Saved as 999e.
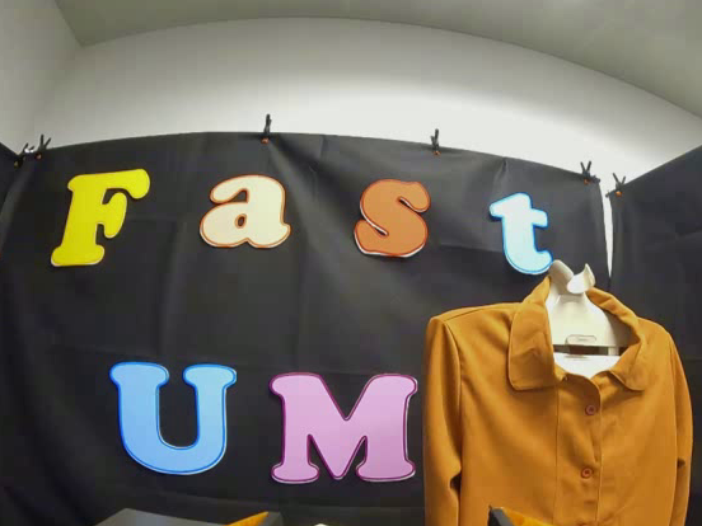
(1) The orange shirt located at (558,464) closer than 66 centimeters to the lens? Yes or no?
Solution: Yes
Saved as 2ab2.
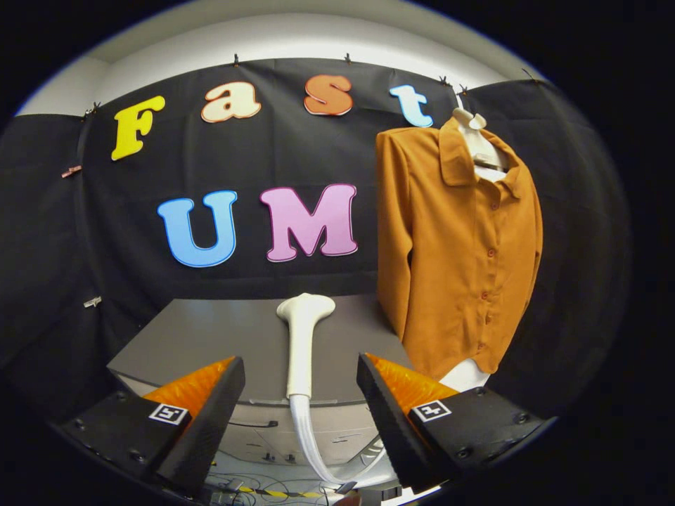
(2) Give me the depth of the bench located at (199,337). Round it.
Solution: ~36 centimeters
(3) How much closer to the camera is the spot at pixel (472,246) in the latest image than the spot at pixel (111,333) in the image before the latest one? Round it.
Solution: 57 centimeters
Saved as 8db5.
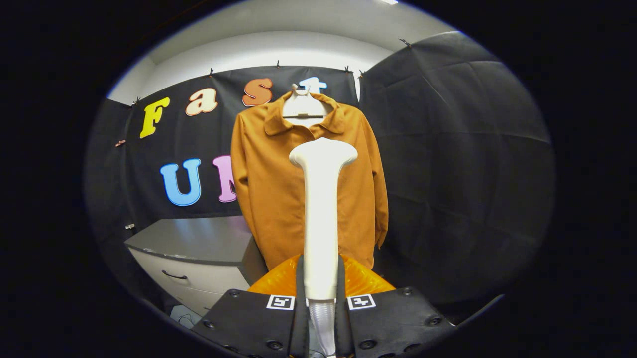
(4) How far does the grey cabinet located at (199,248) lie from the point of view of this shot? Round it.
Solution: ~31 centimeters
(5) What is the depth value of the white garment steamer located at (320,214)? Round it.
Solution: ~13 centimeters
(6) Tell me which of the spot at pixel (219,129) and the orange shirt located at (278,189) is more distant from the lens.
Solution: The spot at pixel (219,129)
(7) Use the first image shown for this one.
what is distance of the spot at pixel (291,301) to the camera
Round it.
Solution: ~106 centimeters
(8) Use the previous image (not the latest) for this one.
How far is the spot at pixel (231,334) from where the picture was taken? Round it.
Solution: ~38 centimeters
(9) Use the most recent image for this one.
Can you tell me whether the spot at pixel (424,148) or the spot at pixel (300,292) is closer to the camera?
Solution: The spot at pixel (300,292)
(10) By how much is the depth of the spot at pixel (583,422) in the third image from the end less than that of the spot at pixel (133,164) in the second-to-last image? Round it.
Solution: 15 centimeters
